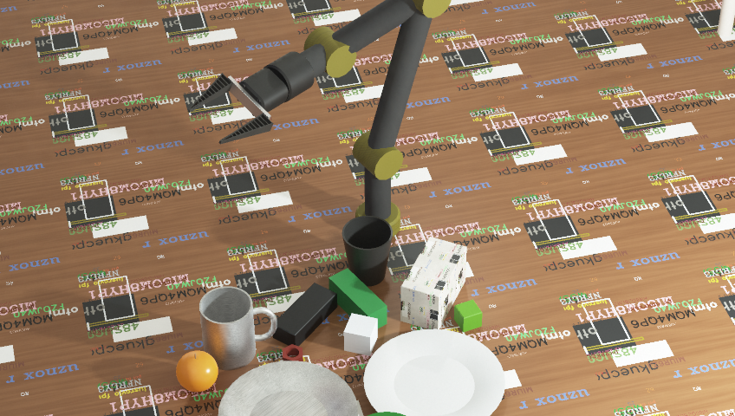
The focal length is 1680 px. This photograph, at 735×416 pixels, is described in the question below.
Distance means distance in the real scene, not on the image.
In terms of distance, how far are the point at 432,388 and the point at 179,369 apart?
0.393 meters

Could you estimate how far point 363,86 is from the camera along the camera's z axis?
10.463 feet

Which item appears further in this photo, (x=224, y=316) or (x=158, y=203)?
(x=158, y=203)

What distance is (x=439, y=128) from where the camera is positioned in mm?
3092

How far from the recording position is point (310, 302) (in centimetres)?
270.9

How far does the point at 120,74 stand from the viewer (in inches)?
126.77

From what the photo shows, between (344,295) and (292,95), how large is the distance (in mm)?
347

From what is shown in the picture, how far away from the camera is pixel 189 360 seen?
258.2 cm

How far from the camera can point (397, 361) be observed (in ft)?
8.684

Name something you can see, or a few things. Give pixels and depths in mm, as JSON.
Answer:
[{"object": "block", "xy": [305, 315], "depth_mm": 2689}, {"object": "mug", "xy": [231, 327], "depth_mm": 2582}]

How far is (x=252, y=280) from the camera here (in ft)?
9.176

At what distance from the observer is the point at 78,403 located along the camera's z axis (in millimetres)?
2596

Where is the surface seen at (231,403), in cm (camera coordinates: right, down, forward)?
(-20.8, 30.0, 257.2)

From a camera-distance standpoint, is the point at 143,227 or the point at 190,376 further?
the point at 143,227

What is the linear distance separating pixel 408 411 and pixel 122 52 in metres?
1.080

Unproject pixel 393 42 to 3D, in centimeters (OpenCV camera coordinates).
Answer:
(5.2, -32.4, 329.2)

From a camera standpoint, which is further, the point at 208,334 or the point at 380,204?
the point at 380,204

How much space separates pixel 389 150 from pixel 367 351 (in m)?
0.336
